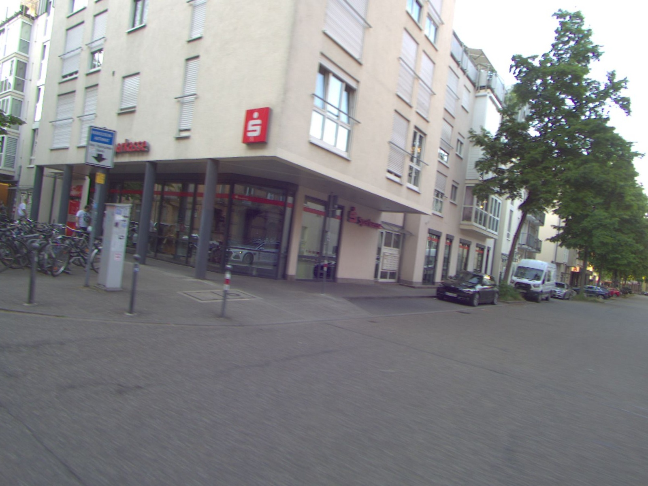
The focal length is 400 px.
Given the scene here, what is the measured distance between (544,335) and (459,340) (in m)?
3.91

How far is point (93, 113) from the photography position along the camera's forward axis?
51.5ft

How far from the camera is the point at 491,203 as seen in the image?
26814 mm

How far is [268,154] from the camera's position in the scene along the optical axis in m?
9.68

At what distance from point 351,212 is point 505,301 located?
10.4m

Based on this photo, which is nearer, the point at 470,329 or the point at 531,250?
the point at 470,329

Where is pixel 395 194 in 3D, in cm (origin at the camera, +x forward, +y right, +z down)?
(1409, 254, -166)

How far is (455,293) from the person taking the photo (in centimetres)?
1640

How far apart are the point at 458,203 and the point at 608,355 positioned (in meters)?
16.7

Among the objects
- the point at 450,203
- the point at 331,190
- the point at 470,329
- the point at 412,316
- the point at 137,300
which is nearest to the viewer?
the point at 137,300

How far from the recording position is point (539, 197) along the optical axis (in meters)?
19.5

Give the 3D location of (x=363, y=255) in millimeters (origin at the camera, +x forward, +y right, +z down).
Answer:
(17299, 1747, 541)

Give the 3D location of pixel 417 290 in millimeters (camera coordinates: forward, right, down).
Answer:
(18070, 4313, 2129)

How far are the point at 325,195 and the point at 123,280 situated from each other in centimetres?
750

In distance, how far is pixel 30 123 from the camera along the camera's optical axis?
2790 cm

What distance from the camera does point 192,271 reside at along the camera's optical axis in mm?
12558

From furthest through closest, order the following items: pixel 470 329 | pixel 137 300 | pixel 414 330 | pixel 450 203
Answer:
pixel 450 203 → pixel 470 329 → pixel 414 330 → pixel 137 300

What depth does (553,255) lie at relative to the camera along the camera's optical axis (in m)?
47.7

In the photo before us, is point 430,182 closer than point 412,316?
No

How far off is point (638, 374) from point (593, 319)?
38.6 feet

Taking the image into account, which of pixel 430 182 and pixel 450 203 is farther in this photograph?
pixel 450 203

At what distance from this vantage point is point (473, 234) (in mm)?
27012

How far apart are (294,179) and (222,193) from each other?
8.39 feet
